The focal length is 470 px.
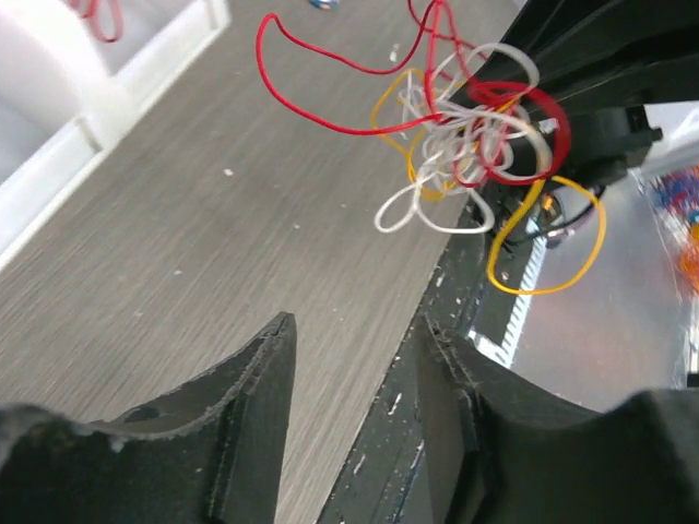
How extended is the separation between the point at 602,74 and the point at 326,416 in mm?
268

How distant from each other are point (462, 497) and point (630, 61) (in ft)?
0.623

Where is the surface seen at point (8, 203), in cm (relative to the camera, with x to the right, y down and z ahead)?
(-15.3, -2.6, 21.8)

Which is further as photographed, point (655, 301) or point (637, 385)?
point (655, 301)

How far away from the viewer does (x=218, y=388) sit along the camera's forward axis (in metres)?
0.086

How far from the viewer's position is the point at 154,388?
0.278m

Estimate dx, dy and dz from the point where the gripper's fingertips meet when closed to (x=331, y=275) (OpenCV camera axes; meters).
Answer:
(-0.017, -0.008, 0.216)

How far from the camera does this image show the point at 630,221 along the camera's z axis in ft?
2.313

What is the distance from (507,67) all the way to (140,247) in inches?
8.95

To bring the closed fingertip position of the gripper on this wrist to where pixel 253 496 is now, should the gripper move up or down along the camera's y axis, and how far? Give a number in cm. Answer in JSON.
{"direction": "down", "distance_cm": 2.2}

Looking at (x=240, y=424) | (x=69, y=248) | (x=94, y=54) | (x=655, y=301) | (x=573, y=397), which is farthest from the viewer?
(x=655, y=301)

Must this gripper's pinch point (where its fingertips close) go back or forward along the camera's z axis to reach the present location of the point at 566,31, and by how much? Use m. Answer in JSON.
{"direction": "forward", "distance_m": 0.051}

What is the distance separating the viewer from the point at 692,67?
17.2 cm

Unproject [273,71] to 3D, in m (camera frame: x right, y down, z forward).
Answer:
(-0.059, -0.151, 0.375)

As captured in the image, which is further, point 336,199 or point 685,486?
point 336,199

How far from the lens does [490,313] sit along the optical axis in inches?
18.25

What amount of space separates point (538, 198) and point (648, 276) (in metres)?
0.300

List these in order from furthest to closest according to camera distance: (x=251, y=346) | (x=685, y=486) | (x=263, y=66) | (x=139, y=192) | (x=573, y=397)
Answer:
(x=573, y=397)
(x=263, y=66)
(x=139, y=192)
(x=251, y=346)
(x=685, y=486)

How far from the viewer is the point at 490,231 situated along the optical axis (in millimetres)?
488

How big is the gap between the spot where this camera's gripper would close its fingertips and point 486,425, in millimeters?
91

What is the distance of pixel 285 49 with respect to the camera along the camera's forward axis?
38.8cm

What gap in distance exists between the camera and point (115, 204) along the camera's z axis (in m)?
0.287

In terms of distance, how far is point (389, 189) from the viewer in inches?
16.61

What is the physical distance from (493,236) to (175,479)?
47.2 centimetres

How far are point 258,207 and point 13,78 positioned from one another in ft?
0.503

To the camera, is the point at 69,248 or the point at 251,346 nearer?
the point at 251,346

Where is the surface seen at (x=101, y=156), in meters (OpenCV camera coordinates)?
(-0.132, -0.056, 0.257)
